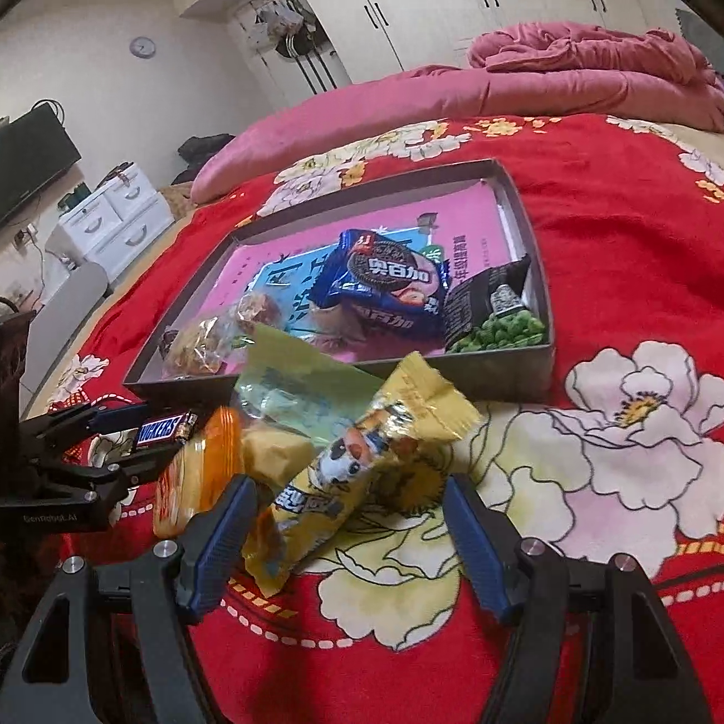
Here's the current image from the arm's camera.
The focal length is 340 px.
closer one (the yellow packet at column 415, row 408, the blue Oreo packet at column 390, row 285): The yellow packet
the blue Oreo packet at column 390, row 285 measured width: 6.5cm
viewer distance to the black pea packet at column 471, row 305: 14.7cm
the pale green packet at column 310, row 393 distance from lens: 15.9cm
